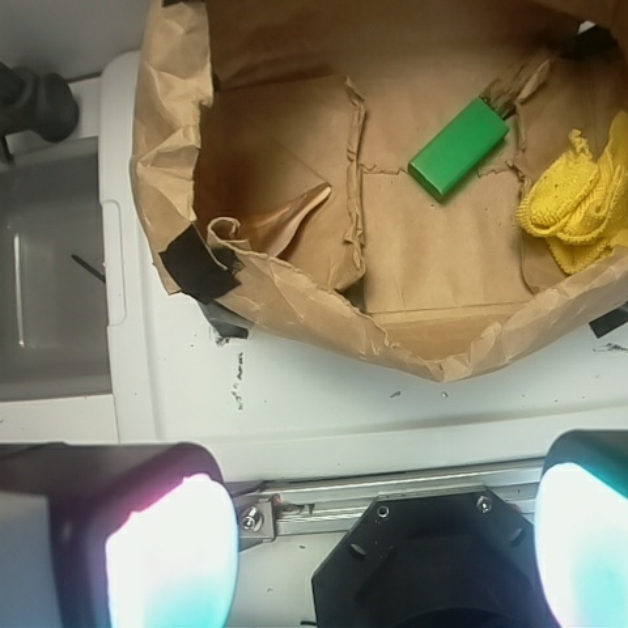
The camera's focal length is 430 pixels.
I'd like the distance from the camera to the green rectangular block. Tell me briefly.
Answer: The camera is 25.9cm from the green rectangular block.
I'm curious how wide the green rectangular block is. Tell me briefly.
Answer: 2.9cm wide.
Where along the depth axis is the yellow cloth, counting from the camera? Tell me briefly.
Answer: The depth is 23.0cm.
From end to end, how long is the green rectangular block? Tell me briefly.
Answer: My estimate is 6.3cm.
